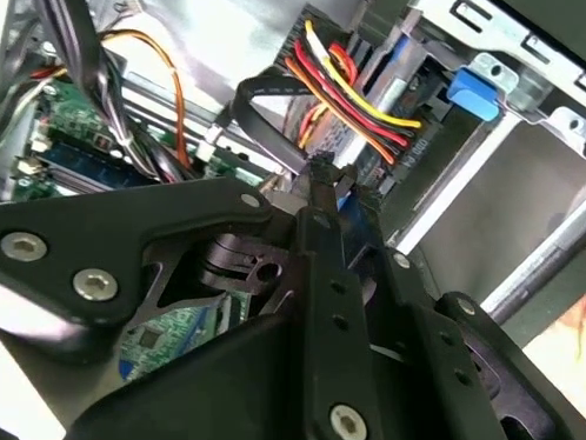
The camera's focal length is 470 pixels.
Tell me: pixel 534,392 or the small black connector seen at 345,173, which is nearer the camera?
pixel 534,392
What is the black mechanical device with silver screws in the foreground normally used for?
Gripping and holding objects
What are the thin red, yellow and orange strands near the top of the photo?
They are insulated electrical wires inside the computer.
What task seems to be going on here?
Working on cables inside a computer
